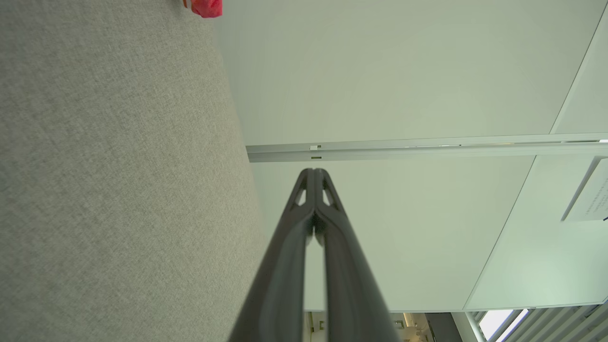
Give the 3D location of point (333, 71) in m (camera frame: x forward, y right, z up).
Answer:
(0.627, 0.082, 0.253)

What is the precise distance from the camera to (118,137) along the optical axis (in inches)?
6.29

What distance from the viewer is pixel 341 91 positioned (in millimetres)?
653

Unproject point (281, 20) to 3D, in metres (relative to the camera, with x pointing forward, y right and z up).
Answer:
(0.575, -0.054, 0.360)

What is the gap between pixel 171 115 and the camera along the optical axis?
0.215 m

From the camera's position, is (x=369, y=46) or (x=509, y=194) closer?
(x=369, y=46)

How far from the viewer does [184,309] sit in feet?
0.747

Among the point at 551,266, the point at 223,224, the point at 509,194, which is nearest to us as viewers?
the point at 223,224

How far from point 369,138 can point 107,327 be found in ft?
2.256

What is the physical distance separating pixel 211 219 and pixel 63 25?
0.218m

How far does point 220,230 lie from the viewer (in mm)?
305

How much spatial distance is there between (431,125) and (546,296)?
3.721ft

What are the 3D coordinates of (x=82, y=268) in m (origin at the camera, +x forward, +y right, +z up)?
(0.136, -0.135, -0.064)

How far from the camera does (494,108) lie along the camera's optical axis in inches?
24.13

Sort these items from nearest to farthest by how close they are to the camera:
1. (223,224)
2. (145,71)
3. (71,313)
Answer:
(71,313)
(145,71)
(223,224)

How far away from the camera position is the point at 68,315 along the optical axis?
0.414ft

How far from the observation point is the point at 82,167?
0.446 ft

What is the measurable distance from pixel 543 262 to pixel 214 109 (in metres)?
1.365

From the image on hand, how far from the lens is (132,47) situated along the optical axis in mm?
171

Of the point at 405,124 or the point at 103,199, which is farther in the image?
the point at 405,124

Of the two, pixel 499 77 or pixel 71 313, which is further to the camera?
pixel 499 77

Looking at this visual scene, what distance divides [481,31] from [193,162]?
0.672 metres

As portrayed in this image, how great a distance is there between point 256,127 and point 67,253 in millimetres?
632
